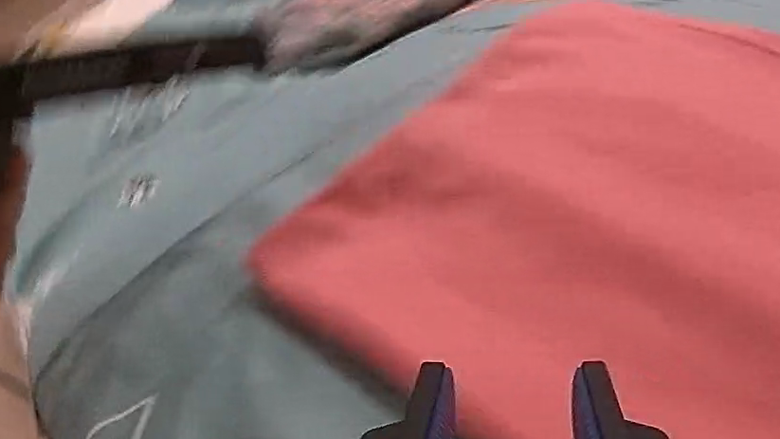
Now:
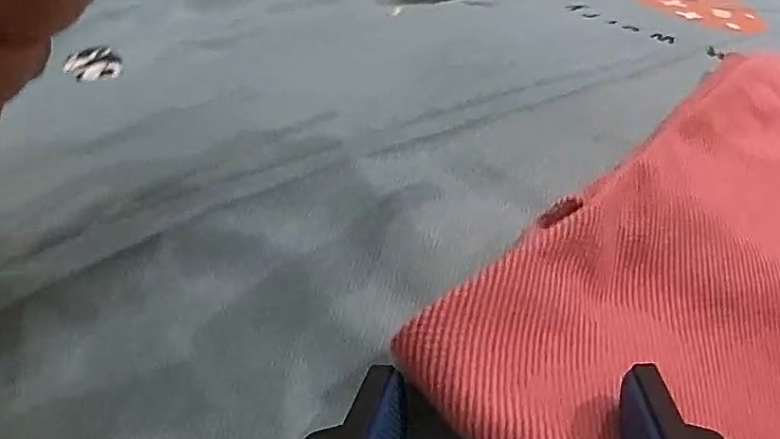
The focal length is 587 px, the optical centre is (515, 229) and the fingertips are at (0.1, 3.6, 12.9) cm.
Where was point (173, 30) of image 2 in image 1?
[187, 149]
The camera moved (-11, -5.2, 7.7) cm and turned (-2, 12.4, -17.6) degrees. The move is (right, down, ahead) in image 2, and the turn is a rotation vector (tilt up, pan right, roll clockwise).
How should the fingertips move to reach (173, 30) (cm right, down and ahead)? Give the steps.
In image 1: (187, 149)
Lens distortion: large, but it mostly cancels out here
Corrected for the turn = (187, 149) rotated by (2, -12.4, 17.6) degrees = (45, -20)
Disparity in x = 45 − 173 = -128 px
Pixels from centre = 45 − 515 = -470 px
Depth = (focal length × move right − pixels from centre × move ahead) ÷ disparity = (587 × (-11) − (-470) × 7.7) ÷ (-128) = (-6457 − (-3619)) ÷ (-128) = -2838 ÷ (-128) = 22.2 cm
Right of the camera ≈ -15.5 cm
Down from the camera ≈ -9.0 cm
Offset = (right, down, depth) − fingertips = (-15.5, -9.0, 22.2) − (0.1, 3.6, 12.9) = (-15.6, -12.6, 9.3) cm
Between the fingers? no
